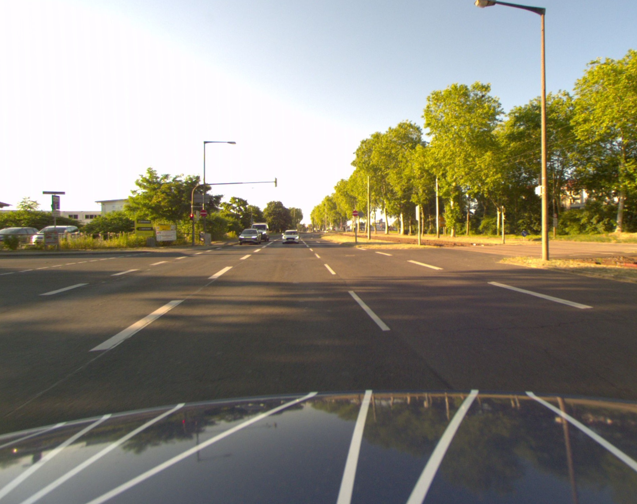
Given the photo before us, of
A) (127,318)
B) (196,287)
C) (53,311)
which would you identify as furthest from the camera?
(196,287)

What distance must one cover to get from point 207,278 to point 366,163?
51781mm

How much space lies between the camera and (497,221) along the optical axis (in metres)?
59.1

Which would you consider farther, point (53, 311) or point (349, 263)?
point (349, 263)

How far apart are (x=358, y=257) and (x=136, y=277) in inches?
388

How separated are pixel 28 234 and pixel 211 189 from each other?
1324cm

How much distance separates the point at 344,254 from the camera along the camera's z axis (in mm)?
19478

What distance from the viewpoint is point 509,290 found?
7419mm

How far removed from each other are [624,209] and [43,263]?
1910 inches

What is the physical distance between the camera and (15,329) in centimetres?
649

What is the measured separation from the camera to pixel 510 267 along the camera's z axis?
11.3 m

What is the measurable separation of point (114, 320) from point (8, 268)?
12414 mm

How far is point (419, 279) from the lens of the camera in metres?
9.71

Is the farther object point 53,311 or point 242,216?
point 242,216

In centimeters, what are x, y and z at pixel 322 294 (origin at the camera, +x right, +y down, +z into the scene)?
(18, 106, 806)

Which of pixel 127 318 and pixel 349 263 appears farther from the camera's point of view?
pixel 349 263

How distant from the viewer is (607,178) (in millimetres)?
34262

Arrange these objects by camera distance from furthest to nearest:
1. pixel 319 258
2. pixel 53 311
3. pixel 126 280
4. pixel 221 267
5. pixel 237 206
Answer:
pixel 237 206, pixel 319 258, pixel 221 267, pixel 126 280, pixel 53 311

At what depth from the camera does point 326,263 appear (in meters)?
14.6

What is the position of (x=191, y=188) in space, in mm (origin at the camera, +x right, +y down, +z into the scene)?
(-11932, -6269, 32546)

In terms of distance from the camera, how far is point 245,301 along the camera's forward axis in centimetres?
775

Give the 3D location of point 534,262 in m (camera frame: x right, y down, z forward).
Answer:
(9.13, 0.47, 11.92)

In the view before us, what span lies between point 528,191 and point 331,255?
53.0 meters
